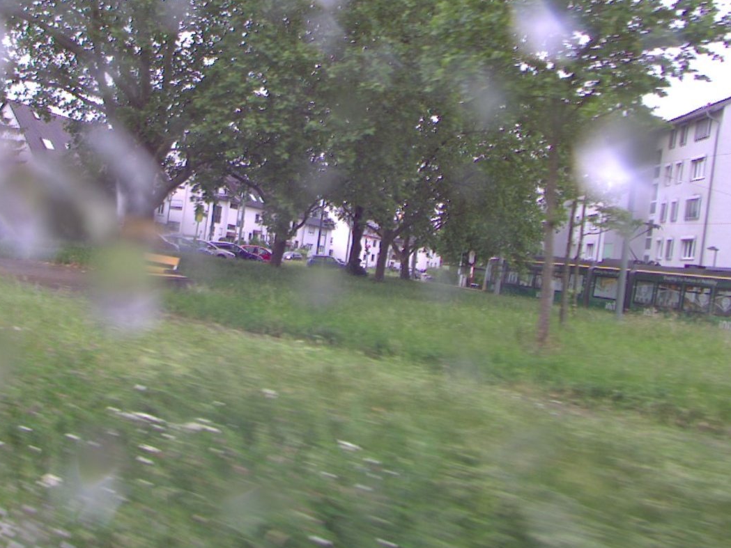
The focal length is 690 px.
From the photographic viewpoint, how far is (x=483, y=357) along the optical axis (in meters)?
11.3

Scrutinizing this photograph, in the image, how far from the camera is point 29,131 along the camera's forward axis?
55211 mm

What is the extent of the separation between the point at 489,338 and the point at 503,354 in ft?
10.4

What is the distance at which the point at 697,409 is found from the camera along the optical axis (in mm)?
9164

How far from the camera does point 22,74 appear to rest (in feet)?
80.2

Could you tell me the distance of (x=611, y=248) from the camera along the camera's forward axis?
56.9 metres

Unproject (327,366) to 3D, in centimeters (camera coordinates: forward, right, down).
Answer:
(634, -37, 81)

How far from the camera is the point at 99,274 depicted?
60.3 feet

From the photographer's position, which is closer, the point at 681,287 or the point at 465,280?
the point at 681,287

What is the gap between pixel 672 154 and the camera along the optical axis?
2119 inches

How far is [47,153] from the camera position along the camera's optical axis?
62737 mm

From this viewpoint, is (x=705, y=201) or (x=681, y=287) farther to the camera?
(x=705, y=201)

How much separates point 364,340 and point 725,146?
1727 inches

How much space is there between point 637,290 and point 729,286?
572 cm

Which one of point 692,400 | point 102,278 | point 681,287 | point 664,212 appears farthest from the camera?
point 664,212

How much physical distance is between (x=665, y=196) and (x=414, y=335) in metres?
47.4

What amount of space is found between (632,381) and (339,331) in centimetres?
431

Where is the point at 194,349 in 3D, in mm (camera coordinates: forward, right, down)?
(6653, -1694, 721)

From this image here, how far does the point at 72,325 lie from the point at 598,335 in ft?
45.8

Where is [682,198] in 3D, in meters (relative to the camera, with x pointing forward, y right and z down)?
(51.65, 21.98, -5.23)

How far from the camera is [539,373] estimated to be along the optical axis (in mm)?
10345

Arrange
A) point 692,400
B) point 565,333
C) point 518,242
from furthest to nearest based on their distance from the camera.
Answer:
1. point 518,242
2. point 565,333
3. point 692,400

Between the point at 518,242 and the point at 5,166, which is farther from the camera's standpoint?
the point at 5,166
